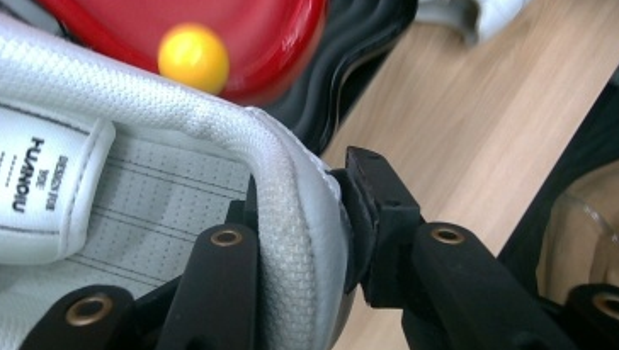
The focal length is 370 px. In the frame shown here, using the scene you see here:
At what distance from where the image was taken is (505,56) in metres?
0.494

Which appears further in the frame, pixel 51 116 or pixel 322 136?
pixel 322 136

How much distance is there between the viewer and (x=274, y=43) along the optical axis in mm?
189

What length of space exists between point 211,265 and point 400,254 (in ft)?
0.141

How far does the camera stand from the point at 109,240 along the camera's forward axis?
0.488 ft

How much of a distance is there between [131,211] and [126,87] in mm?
70

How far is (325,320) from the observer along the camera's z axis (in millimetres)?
77

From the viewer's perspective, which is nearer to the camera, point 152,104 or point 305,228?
point 305,228

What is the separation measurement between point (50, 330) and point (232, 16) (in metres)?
0.174

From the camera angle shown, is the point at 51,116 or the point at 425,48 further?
the point at 425,48

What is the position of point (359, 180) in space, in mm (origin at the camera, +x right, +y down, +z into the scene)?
(13, 2, 100)

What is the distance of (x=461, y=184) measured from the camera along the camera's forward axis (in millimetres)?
474

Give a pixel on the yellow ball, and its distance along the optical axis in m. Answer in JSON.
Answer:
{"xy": [194, 58], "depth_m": 0.152}

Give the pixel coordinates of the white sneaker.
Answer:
(101, 194)

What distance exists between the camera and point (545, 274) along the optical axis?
492 mm

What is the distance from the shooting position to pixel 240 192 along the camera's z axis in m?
0.150

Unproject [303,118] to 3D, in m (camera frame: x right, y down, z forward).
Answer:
(-0.007, -0.062, 0.406)

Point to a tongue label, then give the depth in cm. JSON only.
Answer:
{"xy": [11, 177], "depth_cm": 11.3}

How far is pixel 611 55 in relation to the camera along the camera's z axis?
0.482m
